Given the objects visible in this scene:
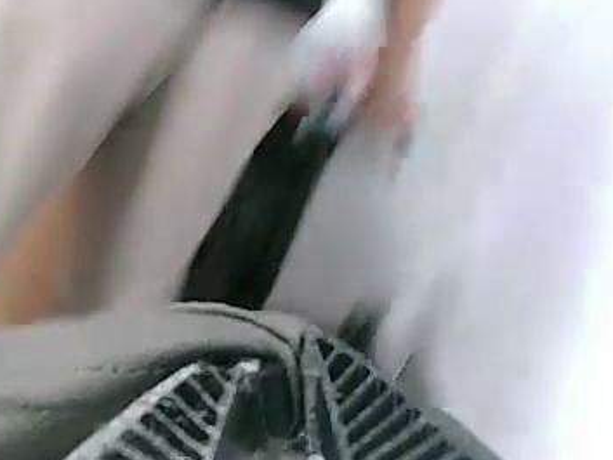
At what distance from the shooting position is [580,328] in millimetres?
881

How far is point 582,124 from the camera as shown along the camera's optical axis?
1.00 meters

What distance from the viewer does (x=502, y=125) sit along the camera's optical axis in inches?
46.25

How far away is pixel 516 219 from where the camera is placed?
107.1 cm

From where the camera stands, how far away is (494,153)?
1.18m

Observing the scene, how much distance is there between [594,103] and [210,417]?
0.98m

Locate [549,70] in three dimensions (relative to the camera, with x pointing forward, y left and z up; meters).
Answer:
(1.100, -0.341, 0.224)

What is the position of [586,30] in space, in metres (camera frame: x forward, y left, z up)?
(1.049, -0.374, 0.267)

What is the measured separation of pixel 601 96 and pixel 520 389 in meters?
0.38

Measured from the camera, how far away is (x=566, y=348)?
2.923 feet

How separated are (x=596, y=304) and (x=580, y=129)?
247mm

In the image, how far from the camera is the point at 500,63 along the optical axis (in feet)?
4.03

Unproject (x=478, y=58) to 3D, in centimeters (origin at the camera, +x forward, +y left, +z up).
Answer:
(127.9, -28.0, 28.0)

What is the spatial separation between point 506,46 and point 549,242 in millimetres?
383

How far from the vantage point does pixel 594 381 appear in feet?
2.74

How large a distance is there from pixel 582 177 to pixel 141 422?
937 mm

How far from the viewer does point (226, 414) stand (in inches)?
4.31
